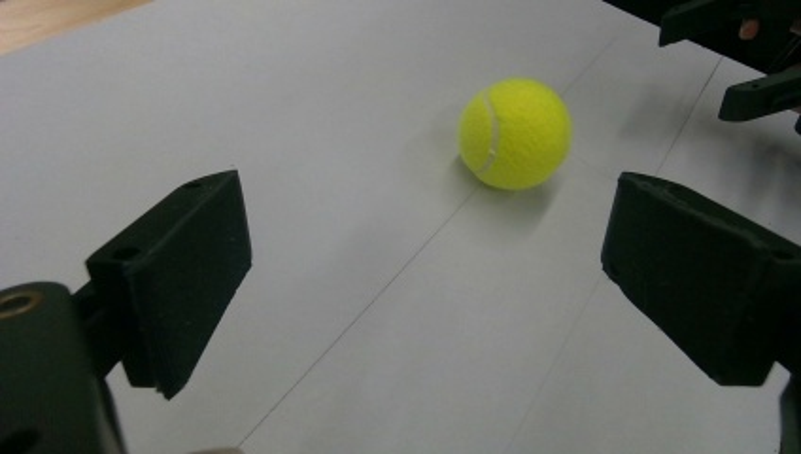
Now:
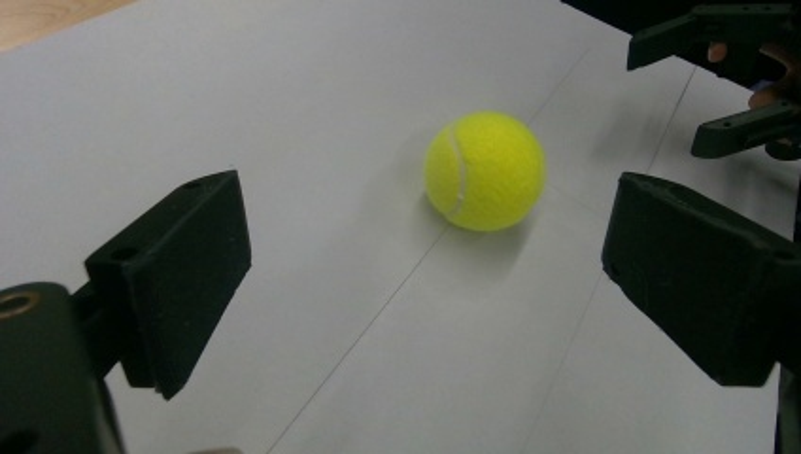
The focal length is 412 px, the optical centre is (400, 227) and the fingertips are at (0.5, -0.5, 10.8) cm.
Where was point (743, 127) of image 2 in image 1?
[771, 89]
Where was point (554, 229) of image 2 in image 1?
[578, 195]
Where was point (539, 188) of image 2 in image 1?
[565, 147]
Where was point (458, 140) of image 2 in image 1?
[491, 101]
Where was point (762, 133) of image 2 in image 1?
[789, 95]
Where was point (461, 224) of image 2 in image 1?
[492, 182]
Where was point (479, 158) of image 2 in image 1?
[511, 116]
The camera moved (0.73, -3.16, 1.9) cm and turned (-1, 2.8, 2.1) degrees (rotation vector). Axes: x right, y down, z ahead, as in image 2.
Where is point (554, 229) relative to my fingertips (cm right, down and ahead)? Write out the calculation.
Same point in image 1: (578, 195)
Lens distortion: small
Without the rotation = (578, 195) rotated by (1, -2.8, -2.1) degrees = (553, 182)
Disparity in y = 182 - 229 = -47 px
Pixels from centre = 182 - 227 = -45 px
Depth = (focal length * move down - pixels from centre * move ahead) / disparity = (412 * (-3.16) - (-45) * 1.9) / (-47) = (-1301.92 - (-85.5)) / (-47) = -1216.42 / (-47) = 25.9 cm
Right of the camera = (x - centre x) * depth / focal length = (554 - 400) * 25.9 / 412 = 9.7 cm
Down from the camera = (y - centre y) * depth / focal length = (229 - 227) * 25.9 / 412 = 0.1 cm
From the fingertips = (right, down, depth) - fingertips = (9.7, 0.1, 25.9) - (0.5, -0.5, 10.8) = (9.2, 0.6, 15.1) cm
Would the fingertips close on that exact spot? no
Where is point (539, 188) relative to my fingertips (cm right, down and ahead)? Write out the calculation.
Same point in image 1: (565, 147)
Lens distortion: small
Without the rotation = (565, 147) rotated by (1, -2.8, -2.1) degrees = (540, 135)
Disparity in y = 135 - 188 = -53 px
Pixels from centre = 135 - 227 = -92 px
Depth = (focal length * move down - pixels from centre * move ahead) / disparity = (412 * (-3.16) - (-92) * 1.9) / (-53) = (-1301.92 - (-174.8)) / (-53) = -1127.12 / (-53) = 21.3 cm
Right of the camera = (x - centre x) * depth / focal length = (539 - 400) * 21.3 / 412 = 7.2 cm
Down from the camera = (y - centre y) * depth / focal length = (188 - 227) * 21.3 / 412 = -2.0 cm
From the fingertips = (right, down, depth) - fingertips = (7.2, -2.0, 21.3) - (0.5, -0.5, 10.8) = (6.7, -1.5, 10.5) cm
Would the fingertips close on that exact spot? no
